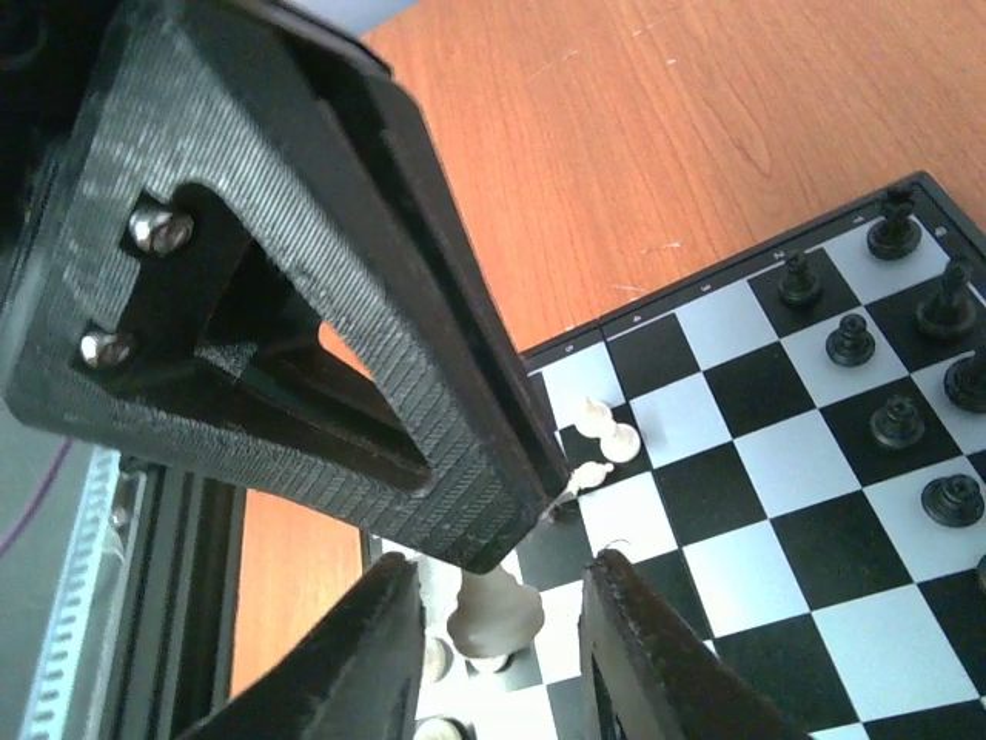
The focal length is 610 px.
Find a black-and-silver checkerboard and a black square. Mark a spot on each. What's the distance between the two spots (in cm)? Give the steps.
Black-and-silver checkerboard: pixel (786, 535), depth ≈ 20.6 cm
Black square: pixel (758, 389), depth ≈ 23.1 cm
Difference across the image ≈ 4.9 cm
Depth difference = 23.1 − 20.6 = 2.5 cm
Distance = √(difference across the image² + depth difference²) = √(4.9² + 2.5²) = 5.5 cm
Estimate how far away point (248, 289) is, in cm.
11.0
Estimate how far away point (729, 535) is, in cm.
21.4
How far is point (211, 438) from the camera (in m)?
0.086
